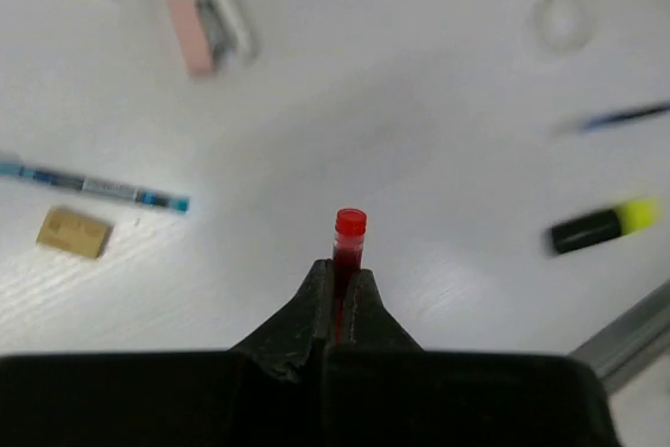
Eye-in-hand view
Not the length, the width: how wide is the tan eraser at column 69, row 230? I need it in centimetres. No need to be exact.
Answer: 2 centimetres
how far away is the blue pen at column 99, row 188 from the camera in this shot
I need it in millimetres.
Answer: 282 millimetres
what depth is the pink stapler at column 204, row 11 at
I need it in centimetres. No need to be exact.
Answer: 28 centimetres
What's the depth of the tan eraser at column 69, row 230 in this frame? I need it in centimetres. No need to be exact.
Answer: 27 centimetres
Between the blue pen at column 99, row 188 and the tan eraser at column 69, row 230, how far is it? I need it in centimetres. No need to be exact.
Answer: 3 centimetres
